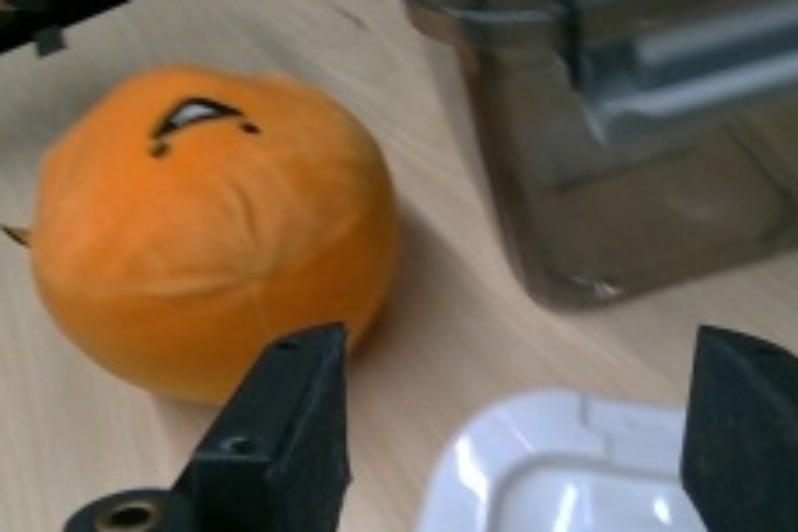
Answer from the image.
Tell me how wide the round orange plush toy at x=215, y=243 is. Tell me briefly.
Something like 11.6cm.
